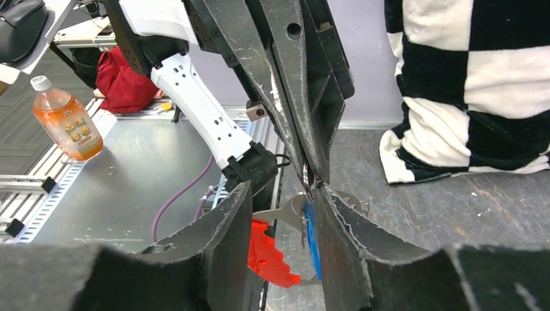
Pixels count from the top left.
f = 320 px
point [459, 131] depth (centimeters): 56.1
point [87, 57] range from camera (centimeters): 146.7
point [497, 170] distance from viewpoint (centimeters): 61.0
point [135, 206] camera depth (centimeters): 65.7
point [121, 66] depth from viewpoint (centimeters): 94.0
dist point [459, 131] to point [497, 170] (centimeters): 14.0
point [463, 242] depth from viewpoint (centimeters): 53.6
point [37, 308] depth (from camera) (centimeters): 3.0
